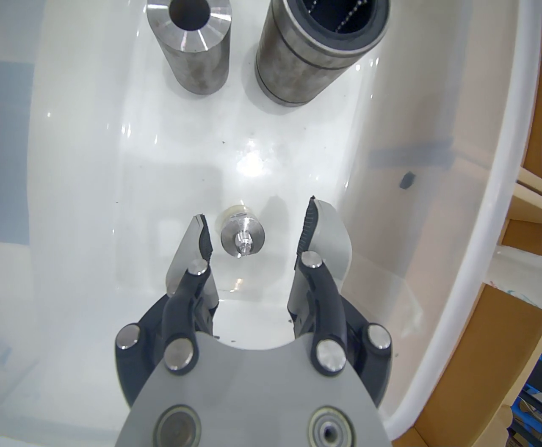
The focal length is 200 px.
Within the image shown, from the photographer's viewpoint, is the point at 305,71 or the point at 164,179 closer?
the point at 305,71

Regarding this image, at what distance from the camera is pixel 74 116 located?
0.364 feet

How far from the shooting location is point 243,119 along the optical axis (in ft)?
0.481

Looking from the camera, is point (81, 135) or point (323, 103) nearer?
point (81, 135)

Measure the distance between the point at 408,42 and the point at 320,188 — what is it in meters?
0.116

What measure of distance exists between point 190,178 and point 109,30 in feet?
0.333

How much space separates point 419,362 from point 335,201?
0.384ft

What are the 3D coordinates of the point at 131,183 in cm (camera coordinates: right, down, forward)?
(-9.4, -2.3, 14.3)

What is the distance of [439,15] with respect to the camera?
10.3 centimetres

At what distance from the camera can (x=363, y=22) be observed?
0.082 meters

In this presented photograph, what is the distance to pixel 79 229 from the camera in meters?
0.129

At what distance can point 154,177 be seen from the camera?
0.474ft

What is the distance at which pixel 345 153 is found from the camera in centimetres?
16.4

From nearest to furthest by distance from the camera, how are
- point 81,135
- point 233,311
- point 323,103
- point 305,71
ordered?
point 305,71 < point 81,135 < point 323,103 < point 233,311

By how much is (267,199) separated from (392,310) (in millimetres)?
110

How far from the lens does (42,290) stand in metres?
0.131

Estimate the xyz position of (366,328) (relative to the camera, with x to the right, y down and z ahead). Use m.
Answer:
(0.037, 0.041, 0.070)

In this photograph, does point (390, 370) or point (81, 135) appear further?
point (81, 135)

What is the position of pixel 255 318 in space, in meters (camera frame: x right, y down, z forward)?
(-0.008, 0.094, 0.181)

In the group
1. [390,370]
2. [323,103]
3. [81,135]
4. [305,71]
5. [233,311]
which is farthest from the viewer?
[233,311]

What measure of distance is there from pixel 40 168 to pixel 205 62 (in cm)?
10.6

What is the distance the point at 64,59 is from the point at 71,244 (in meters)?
0.110

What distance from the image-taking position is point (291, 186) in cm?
16.2
